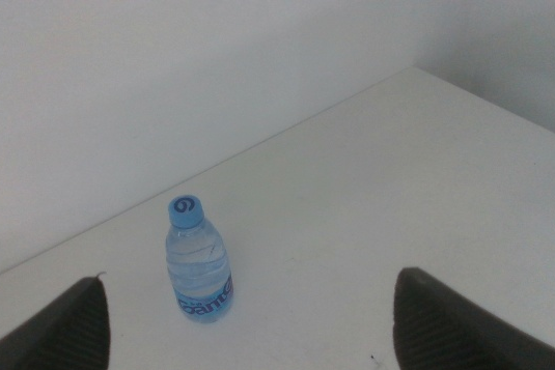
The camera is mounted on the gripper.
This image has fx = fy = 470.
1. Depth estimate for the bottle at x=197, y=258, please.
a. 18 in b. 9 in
a
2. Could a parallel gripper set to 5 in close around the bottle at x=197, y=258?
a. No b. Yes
b
